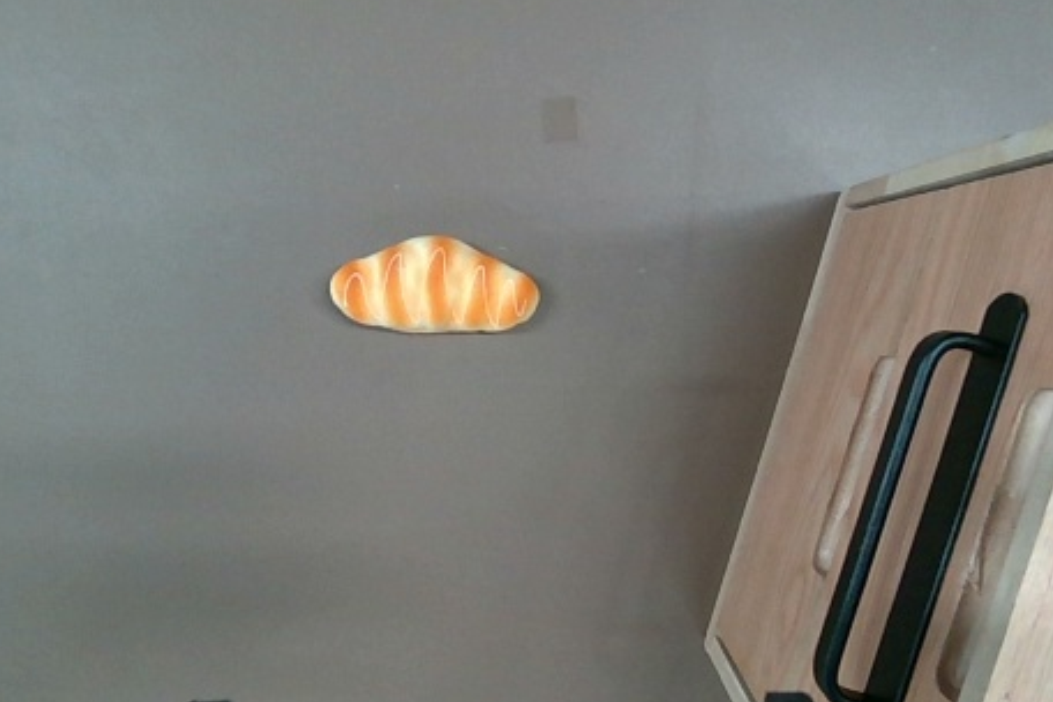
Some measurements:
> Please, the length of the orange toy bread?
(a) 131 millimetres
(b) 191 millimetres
a
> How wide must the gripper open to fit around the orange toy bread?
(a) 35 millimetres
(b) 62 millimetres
b
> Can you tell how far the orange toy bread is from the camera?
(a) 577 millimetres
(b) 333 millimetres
a
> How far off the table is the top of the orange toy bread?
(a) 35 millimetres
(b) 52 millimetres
a
